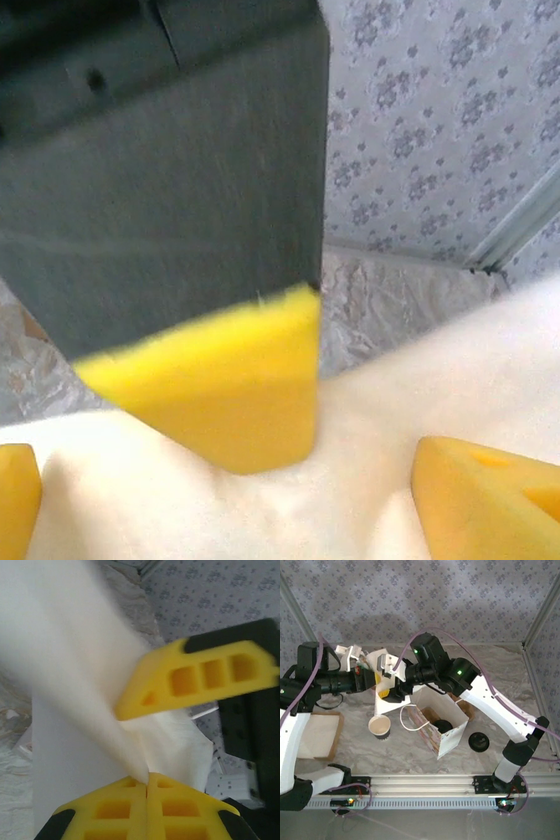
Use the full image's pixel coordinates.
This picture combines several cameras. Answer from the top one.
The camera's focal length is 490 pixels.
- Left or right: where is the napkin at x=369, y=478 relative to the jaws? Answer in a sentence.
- To bring the tool in line with the napkin at x=369, y=478, nudge it right.
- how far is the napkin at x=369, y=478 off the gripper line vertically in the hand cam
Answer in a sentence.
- On the wrist cam picture, the napkin at x=369, y=478 is away from where the fingers aim, vertically, by 3 millimeters down.
